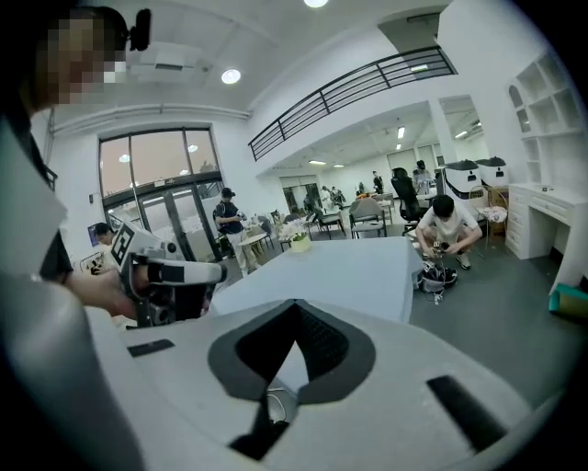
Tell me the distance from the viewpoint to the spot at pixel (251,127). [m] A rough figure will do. About 4.21 m from the camera.
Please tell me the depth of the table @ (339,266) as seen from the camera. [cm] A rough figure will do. Approximately 55 cm.
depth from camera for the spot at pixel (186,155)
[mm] Approximately 3199 mm.
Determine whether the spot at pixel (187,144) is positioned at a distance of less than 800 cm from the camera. yes
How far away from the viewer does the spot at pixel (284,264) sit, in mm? Estimated at 736 mm.
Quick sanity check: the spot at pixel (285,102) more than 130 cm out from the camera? yes
